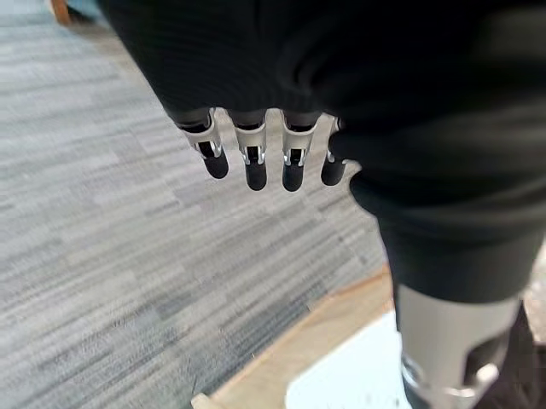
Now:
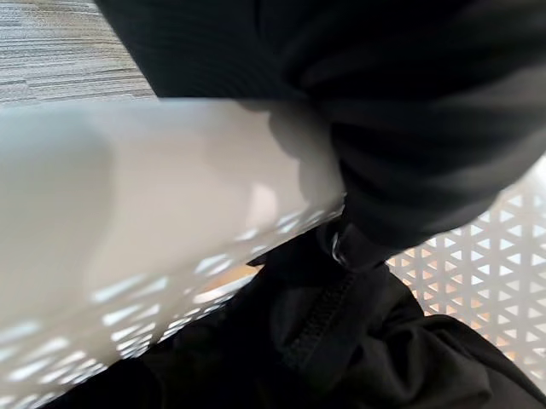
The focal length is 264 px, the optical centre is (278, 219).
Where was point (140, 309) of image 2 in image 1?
out of view
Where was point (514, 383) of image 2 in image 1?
out of view
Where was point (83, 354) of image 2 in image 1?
out of view
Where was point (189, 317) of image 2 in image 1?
out of view
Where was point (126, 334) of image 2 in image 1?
out of view
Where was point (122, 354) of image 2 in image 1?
out of view
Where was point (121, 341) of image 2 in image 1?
out of view
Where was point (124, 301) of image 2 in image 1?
out of view
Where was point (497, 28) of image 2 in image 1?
on the gripper
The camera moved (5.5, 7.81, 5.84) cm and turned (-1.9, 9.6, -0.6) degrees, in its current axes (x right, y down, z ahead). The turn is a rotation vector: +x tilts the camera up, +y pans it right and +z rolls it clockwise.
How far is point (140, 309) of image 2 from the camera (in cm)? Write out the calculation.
Match in image 1: out of view, so can't triangulate
Depth ~ 6.8 cm
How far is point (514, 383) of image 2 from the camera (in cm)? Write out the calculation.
Match in image 1: out of view, so can't triangulate
Depth ~ 13.8 cm
